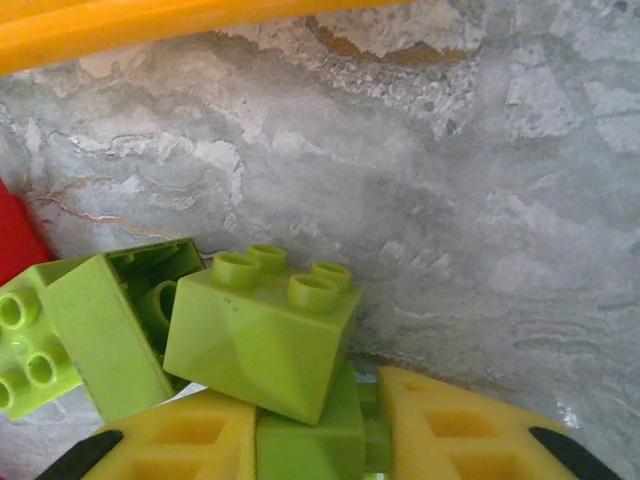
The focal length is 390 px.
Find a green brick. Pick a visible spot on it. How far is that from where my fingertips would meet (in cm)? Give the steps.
Where the fingertips would meet: at (325, 388), depth ≈ 9.3 cm
Green brick: at (38, 372), depth ≈ 9.5 cm
Forward = object depth - fingertip depth = 9.5 - 9.3 = 0.2 cm
Right of the fingertips ≈ -7.1 cm
Down from the fingertips ≈ -0.3 cm
Straight-line distance = √(forward² + right² + down²) = √(0.2² + (-7.1)² + (-0.3)²) = 7.1 cm
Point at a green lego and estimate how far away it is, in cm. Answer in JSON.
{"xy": [261, 332], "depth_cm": 6.9}
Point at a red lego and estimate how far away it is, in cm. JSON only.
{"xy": [23, 250], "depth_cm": 10.6}
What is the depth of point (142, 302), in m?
0.08
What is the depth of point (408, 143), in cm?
9.0
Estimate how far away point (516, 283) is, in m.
0.09
